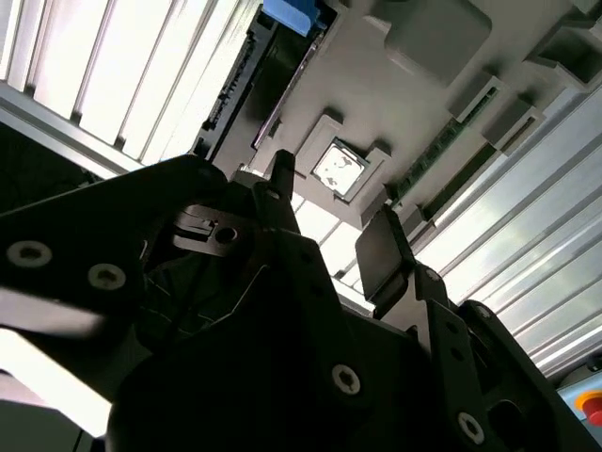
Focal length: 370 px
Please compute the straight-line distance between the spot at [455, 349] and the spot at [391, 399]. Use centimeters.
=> 2.3 centimeters
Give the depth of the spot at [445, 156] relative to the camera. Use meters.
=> 0.297 meters
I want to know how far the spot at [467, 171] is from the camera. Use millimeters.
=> 298 millimeters
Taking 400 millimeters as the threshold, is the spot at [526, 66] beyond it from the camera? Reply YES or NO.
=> NO
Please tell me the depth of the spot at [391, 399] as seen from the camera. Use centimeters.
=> 7.3 centimeters
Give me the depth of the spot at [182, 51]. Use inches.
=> 11.0 inches
